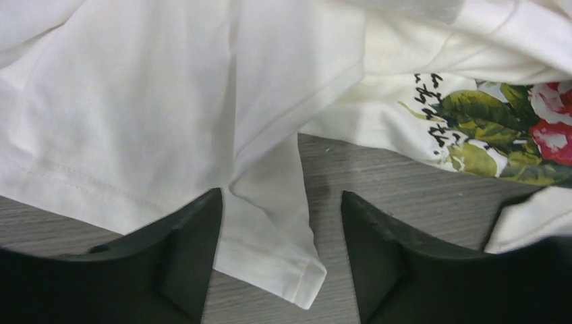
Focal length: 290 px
camera-to-pixel (x=369, y=187) distance: 167 mm
the dark lettering located at (x=432, y=109)/pixel (x=272, y=80) closer to camera: pixel (x=272, y=80)
farther from camera (pixel (x=390, y=217) vs pixel (x=443, y=180)): pixel (x=443, y=180)
